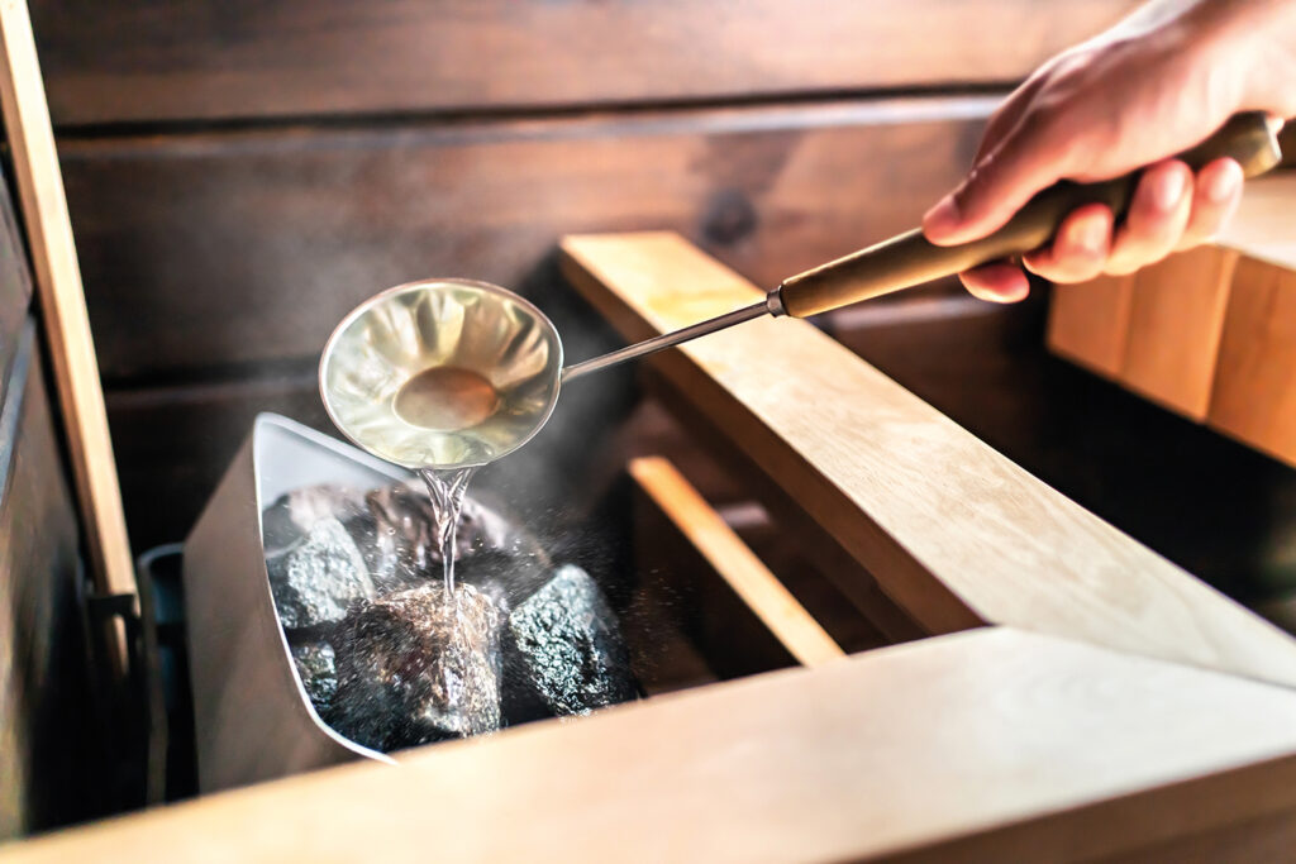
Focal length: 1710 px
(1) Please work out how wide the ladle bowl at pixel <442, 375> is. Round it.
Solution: 0.10 metres
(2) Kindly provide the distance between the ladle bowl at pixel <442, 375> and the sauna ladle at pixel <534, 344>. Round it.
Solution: 0.04 metres
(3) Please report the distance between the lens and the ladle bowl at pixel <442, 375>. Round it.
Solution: 0.73 metres
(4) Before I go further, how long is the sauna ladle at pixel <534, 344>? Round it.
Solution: 0.41 metres
